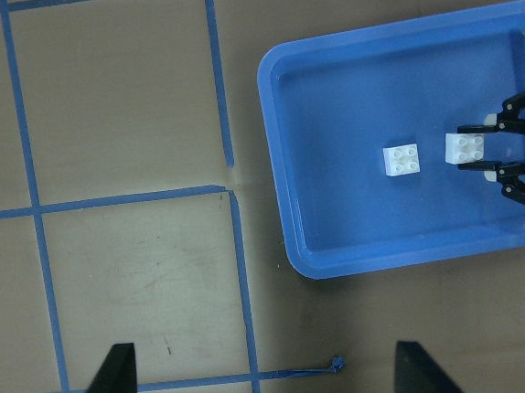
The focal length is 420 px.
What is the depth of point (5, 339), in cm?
53.4
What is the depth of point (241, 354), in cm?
52.7
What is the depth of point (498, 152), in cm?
49.3
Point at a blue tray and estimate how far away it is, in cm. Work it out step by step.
Pixel: (345, 96)
Opposite edges: (388, 24), (427, 261)
Size in the image = √((427 - 388)² + (261 - 24)²) = 240 px
Real size ≈ 26.3 cm
Distance = focal length · real size / size in the image = 420 · 26.3 / 240 = 46.0 cm
